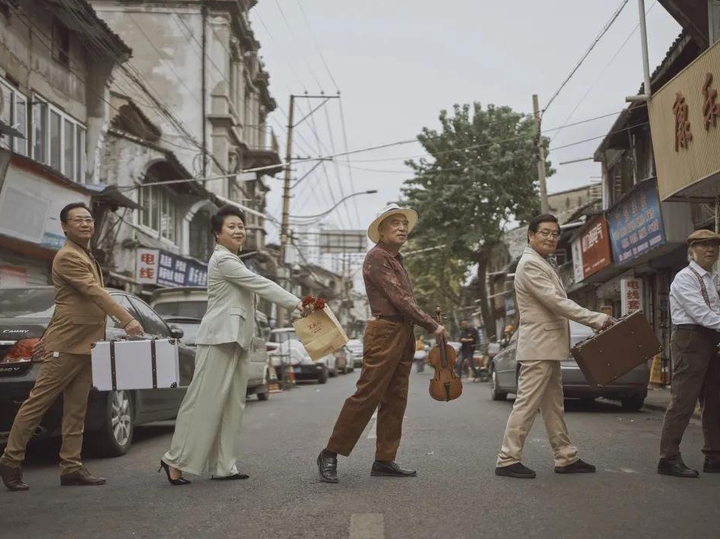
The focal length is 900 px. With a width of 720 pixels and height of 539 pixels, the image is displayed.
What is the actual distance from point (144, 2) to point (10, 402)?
101 feet

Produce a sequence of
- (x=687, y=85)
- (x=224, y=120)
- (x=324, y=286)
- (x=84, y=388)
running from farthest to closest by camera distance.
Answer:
1. (x=324, y=286)
2. (x=224, y=120)
3. (x=687, y=85)
4. (x=84, y=388)

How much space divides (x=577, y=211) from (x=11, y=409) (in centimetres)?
2515

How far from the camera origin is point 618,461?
23.1 ft

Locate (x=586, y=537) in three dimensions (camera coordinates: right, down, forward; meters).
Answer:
(1.08, 1.28, 4.28)

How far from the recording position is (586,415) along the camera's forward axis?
12.1 m

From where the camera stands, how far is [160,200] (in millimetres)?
28296

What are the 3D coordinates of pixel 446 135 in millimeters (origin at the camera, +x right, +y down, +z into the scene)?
(3627, -5648, 37714)

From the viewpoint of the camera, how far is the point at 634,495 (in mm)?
5403

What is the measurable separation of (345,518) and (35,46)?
1684 centimetres

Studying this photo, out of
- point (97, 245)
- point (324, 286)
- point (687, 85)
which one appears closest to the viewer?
point (687, 85)

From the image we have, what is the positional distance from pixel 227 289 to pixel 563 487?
2.59 meters

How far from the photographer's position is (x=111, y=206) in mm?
21856

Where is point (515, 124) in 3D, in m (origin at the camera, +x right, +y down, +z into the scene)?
(6.51, -6.06, 37.47)

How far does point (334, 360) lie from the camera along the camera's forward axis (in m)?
33.2

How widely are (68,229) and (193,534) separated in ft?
8.66

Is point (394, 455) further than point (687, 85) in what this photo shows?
No

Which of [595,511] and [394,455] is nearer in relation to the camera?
[595,511]

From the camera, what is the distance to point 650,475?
625 centimetres

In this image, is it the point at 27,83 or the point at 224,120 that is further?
the point at 224,120

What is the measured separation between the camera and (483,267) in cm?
4042

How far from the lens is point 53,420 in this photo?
23.1ft

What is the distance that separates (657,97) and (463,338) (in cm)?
1406
